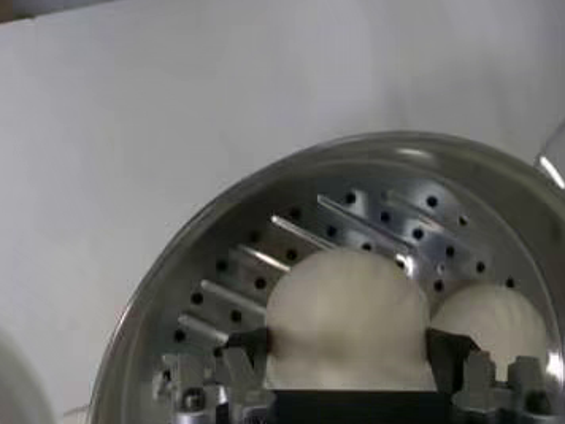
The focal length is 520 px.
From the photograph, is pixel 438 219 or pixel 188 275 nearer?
pixel 188 275

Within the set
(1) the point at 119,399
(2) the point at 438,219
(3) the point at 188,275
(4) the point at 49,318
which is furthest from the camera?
(4) the point at 49,318

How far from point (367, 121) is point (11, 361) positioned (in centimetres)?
35.7

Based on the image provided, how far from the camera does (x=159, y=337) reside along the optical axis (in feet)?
0.965

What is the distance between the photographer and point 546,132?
1.664 feet

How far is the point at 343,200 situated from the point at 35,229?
259 mm

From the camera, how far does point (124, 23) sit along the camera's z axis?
444mm

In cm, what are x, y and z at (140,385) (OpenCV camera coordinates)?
(-7.7, 9.5, 29.1)

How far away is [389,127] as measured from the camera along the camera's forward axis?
1.573 ft

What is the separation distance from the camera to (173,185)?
1.463 feet

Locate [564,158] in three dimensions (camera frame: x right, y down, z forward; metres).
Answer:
(0.289, -0.055, 0.510)

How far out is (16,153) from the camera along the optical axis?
0.426 meters

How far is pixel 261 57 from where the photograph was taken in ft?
1.514

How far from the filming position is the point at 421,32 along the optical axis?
487 millimetres

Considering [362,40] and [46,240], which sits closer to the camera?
[46,240]

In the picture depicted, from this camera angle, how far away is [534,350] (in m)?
0.294

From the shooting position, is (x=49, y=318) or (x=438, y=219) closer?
(x=438, y=219)

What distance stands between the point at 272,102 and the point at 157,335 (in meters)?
0.243

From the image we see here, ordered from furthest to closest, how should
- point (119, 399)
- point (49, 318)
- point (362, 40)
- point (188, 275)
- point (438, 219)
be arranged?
point (362, 40)
point (49, 318)
point (438, 219)
point (188, 275)
point (119, 399)

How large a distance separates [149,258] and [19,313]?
0.107m

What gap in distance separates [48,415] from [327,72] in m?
0.370

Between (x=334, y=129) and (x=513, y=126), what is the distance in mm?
186

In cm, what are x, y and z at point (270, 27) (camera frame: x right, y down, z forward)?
(-1.0, -16.3, 46.3)
